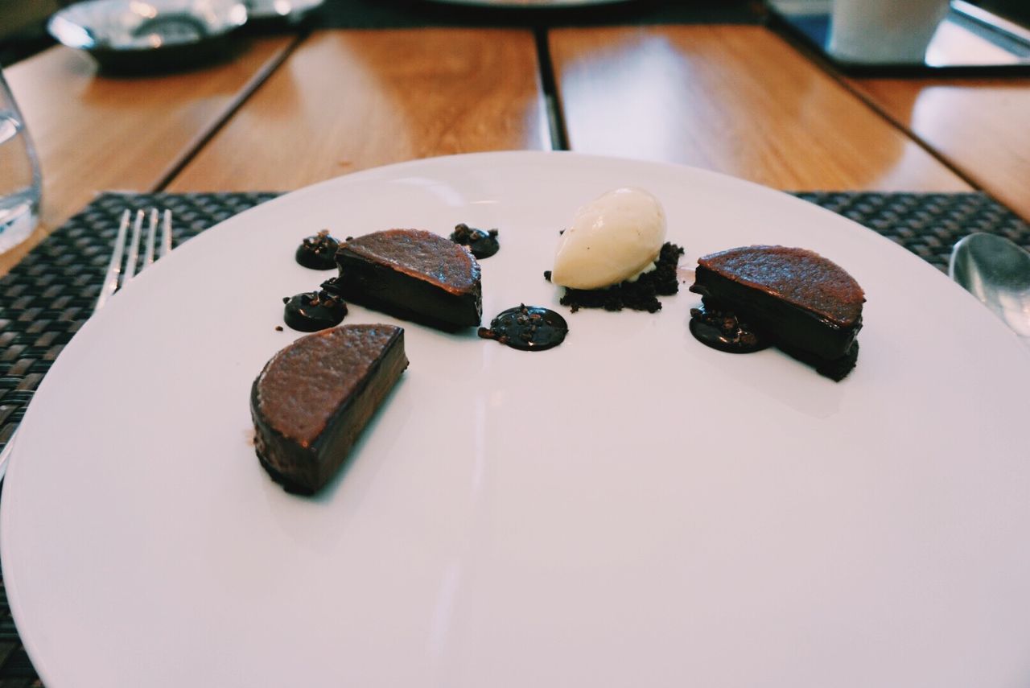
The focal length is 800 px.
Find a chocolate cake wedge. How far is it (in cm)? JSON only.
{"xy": [787, 302], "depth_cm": 26.5}
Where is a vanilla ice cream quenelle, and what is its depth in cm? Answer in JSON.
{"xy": [610, 240], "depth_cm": 29.4}
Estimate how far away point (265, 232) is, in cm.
31.2
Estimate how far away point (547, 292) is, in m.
0.300
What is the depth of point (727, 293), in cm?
28.2
